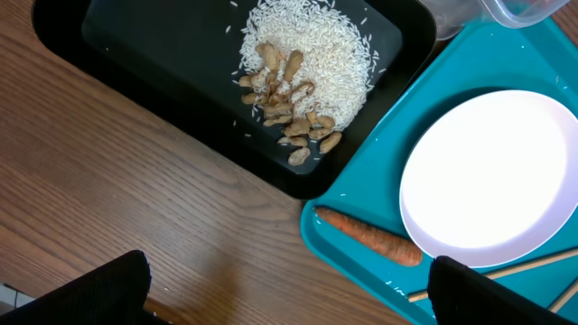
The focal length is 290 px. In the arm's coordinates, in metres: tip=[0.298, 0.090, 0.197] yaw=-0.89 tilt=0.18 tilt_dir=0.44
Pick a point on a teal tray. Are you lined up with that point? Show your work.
Teal tray: pixel (497, 58)
Spot straight below the gripper: (281, 141)
Gap right in the picture ~ 0.202 m
Gap up in the picture ~ 0.080 m
Picture right, in the arm's axes = (cos(yaw), sin(yaw)) = (cos(-0.89), sin(-0.89)) = (0.629, -0.777)
Picture up, in the arm's axes = (-sin(yaw), cos(yaw)) = (0.777, 0.629)
Move = gap right * picture right + gap up * picture up = 0.202 * (0.629, -0.777) + 0.080 * (0.777, 0.629) = (0.189, -0.107) m
New position = tip + move = (0.298, 0.090) + (0.189, -0.107) = (0.487, -0.017) m
Distance to move = sqrt(0.189**2 + (-0.107)**2) = 0.217 m
Lined up (within 0.02 m)? 0.217 >= 0.02, so no
